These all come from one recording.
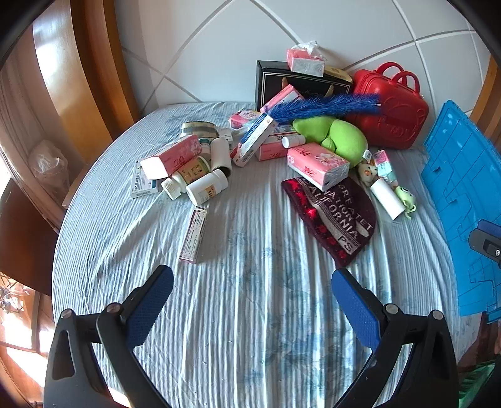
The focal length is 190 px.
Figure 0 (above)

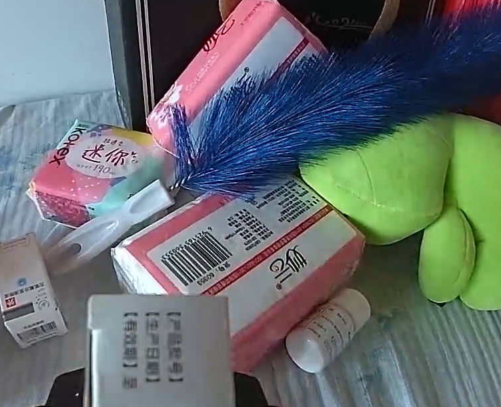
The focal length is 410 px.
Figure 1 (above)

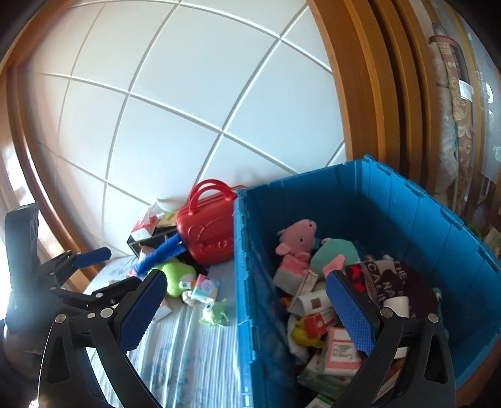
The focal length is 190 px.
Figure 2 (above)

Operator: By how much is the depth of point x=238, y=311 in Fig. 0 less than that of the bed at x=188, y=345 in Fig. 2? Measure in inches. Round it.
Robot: 7 inches
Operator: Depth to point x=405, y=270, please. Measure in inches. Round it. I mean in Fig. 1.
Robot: 11 inches
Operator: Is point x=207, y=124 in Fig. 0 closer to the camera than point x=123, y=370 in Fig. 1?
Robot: No
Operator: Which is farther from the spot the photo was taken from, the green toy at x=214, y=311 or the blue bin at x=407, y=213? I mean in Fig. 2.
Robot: The green toy
